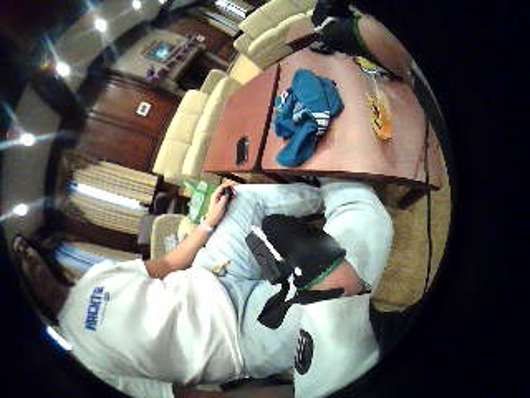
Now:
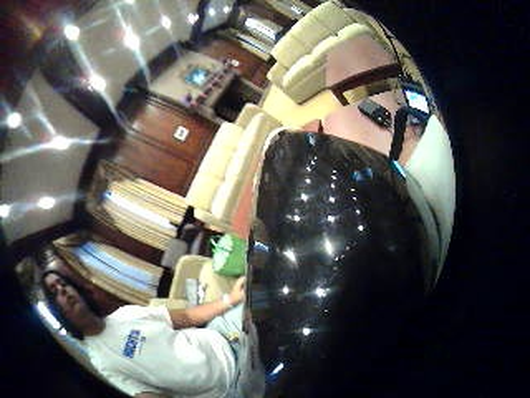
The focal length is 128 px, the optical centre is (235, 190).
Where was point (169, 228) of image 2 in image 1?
[140, 209]
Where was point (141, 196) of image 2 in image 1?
[107, 180]
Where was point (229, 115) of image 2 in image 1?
[192, 86]
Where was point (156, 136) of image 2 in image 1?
[117, 115]
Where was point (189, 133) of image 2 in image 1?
[151, 107]
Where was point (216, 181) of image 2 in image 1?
[182, 144]
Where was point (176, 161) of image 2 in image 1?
[139, 137]
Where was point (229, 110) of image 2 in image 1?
[192, 81]
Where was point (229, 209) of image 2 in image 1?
[198, 165]
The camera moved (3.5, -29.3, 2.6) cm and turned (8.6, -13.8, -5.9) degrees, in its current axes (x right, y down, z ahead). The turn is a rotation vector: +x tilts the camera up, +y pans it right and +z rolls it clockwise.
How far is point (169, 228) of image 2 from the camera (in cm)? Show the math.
Same point in image 1: (140, 209)
Lens distortion: too large to triangulate
Depth ≈ 314.4 cm
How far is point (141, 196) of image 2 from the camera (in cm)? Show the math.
Same point in image 1: (107, 180)
Lens distortion: too large to triangulate
Depth ≈ 289.6 cm
